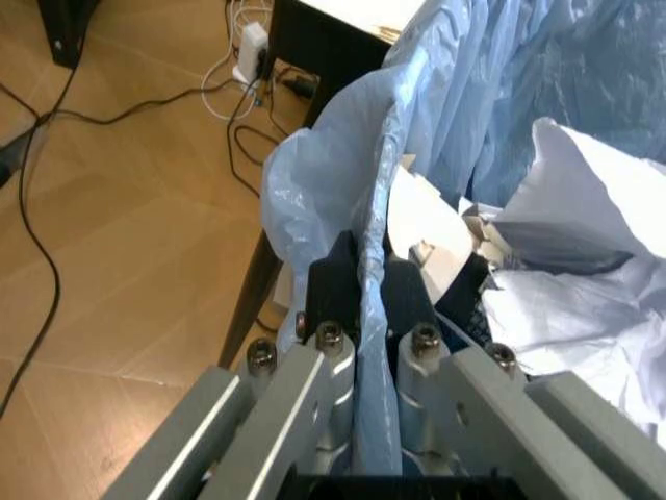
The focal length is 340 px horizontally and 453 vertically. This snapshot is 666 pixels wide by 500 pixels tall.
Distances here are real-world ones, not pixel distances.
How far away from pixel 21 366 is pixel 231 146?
0.68 meters

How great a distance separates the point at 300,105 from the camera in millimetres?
1299

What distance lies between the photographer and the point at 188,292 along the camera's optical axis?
885mm

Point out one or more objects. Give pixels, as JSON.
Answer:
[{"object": "bulging light-blue bag", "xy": [333, 177]}]

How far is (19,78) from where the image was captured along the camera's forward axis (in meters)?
0.93

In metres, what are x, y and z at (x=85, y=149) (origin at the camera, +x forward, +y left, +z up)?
(0.929, 0.677, 0.218)

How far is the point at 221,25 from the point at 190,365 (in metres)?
1.00

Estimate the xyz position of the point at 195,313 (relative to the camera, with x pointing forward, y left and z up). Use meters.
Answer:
(0.870, 0.349, -0.113)

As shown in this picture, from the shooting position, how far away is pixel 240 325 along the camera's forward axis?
61.6 centimetres

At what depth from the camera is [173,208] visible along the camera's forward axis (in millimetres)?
957

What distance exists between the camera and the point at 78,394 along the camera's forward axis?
2.370 feet

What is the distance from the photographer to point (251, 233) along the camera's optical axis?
1.01 metres

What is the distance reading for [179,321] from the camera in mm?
849

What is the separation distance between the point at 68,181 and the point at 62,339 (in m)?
0.33

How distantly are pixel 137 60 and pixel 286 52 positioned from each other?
1104 millimetres

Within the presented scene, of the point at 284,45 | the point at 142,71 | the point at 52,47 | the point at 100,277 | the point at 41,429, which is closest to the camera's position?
the point at 284,45

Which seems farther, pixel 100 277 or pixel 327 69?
pixel 100 277

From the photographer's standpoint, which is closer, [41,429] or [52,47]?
[41,429]
